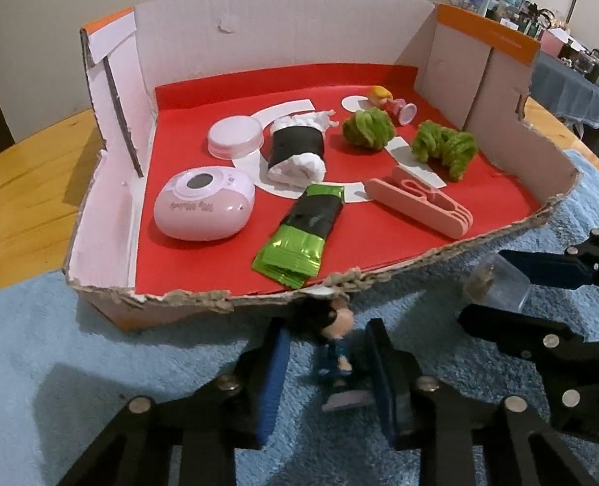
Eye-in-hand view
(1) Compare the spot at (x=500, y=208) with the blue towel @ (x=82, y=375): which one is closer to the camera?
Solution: Should be the blue towel @ (x=82, y=375).
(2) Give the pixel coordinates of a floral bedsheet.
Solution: I can't see the floral bedsheet here.
